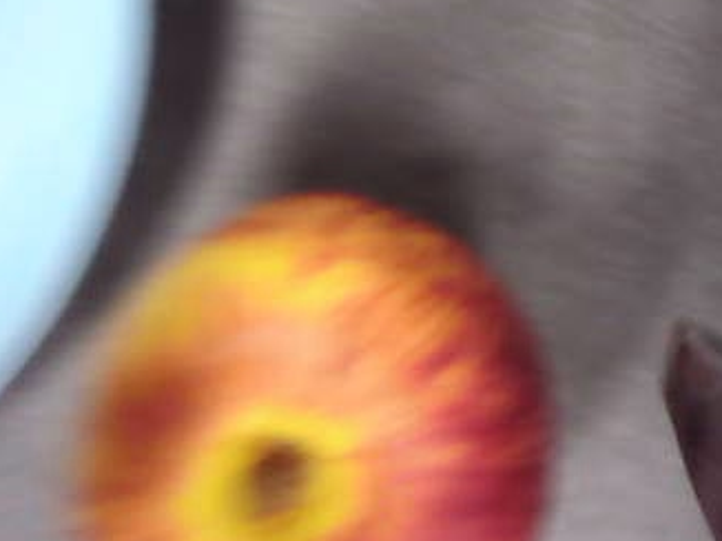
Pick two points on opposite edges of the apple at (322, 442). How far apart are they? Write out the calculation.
Real size ~ 6.3 cm
Endpoints: (83, 442), (550, 442)
Size in pixels = 550 - 83 = 467 px
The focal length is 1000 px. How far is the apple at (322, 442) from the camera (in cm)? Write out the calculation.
Depth = focal length * real size / size in pixels = 1000 * 6.3 / 467 = 13.5 cm
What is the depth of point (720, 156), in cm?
18.8
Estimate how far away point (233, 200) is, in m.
0.20
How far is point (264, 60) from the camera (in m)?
0.20
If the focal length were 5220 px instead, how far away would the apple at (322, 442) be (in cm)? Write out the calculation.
Depth = focal length * real size / size in pixels = 5220 * 6.3 / 467 = 70.4 cm
